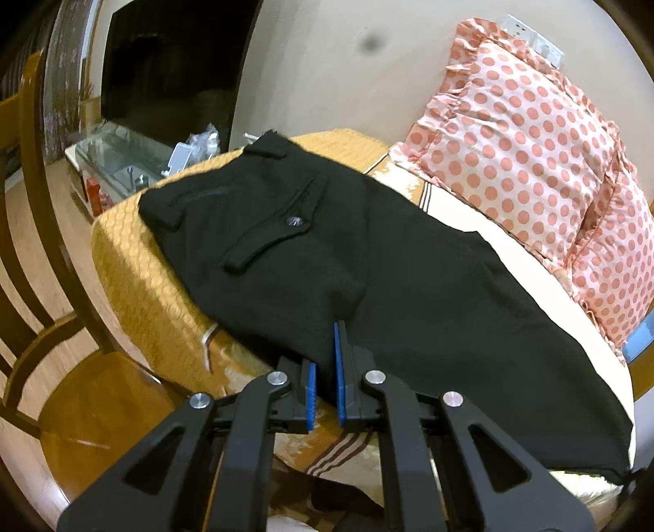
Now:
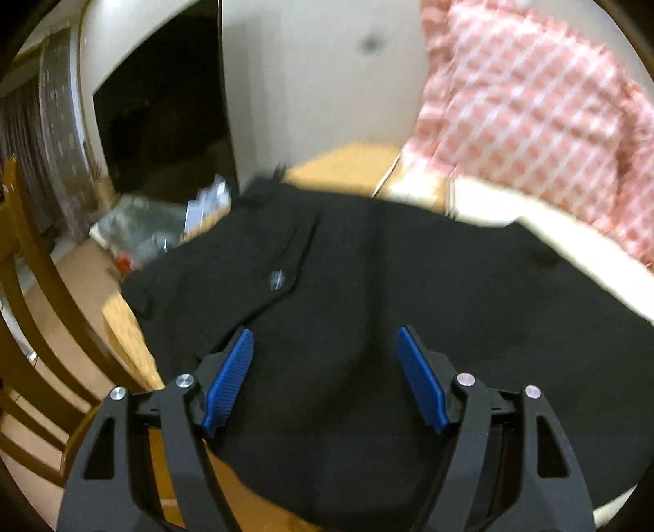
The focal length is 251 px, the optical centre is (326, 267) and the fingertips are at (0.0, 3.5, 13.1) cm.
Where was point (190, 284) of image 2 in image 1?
[217, 207]
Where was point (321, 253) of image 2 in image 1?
[327, 208]
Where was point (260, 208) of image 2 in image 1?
[275, 159]
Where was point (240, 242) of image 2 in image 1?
[258, 183]
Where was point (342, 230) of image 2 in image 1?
[344, 197]
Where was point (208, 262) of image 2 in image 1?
[231, 193]
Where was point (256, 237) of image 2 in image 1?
[273, 182]
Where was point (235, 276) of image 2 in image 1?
[254, 207]
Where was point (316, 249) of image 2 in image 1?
[323, 204]
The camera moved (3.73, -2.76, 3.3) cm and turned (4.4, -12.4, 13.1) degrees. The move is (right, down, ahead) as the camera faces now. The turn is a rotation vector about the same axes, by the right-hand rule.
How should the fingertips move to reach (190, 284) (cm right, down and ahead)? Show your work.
Match in image 1: (217, 207)
Lens distortion: large, but it mostly cancels out here
Corrected for the turn = (217, 207) rotated by (-4.4, 12.4, -13.1) degrees = (270, 248)
Parallax in x = 270 − 190 = 80 px
Pixels from centre = 270 − 326 = -56 px
Depth = (focal length × move right − pixels from centre × move ahead) ÷ parallax = (251 × 3.73 − (-56) × 3.3) ÷ 80 = (936.23 − (-184.8)) ÷ 80 = 1121.03 ÷ 80 = 14.0 cm
Right of the camera ≈ -8.5 cm
Down from the camera ≈ 1.0 cm
Offset = (right, down, depth) − fingertips = (-8.5, 1.0, 14.0) − (0.0, 3.5, 13.1) = (-8.5, -2.5, 0.9) cm
Between the fingers? no
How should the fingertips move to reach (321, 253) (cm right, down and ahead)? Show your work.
Match in image 1: (327, 208)
Lens distortion: small
Corrected for the turn = (327, 208) rotated by (-4.4, 12.4, -13.1) degrees = (370, 222)
Parallax in x = 370 − 321 = 49 px
Pixels from centre = 370 − 326 = 44 px
Depth = (focal length × move right − pixels from centre × move ahead) ÷ parallax = (251 × 3.73 − 44 × 3.3) ÷ 49 = (936.23 − 145.2) ÷ 49 = 791.03 ÷ 49 = 16.1 cm
Right of the camera = (x − centre x) × depth ÷ focal length = (321 − 326) × 16.1 ÷ 251 = -0.3 cm
Down from the camera = (y − centre y) × depth ÷ focal length = (253 − 267) × 16.1 ÷ 251 = -0.9 cm
Offset = (right, down, depth) − fingertips = (-0.3, -0.9, 16.1) − (0.0, 3.5, 13.1) = (-0.3, -4.4, 3.0) cm
Between the fingers? no
